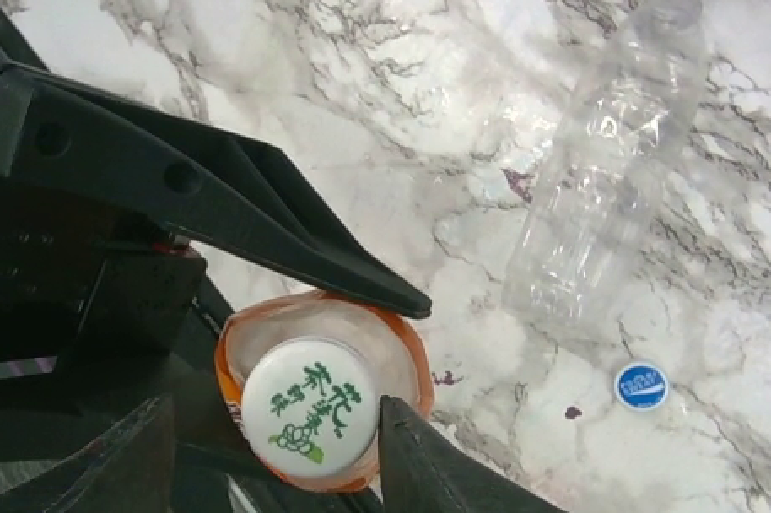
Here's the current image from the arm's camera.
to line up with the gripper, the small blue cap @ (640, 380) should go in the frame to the left.
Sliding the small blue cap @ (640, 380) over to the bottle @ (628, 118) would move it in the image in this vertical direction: up.
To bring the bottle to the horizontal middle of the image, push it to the left.
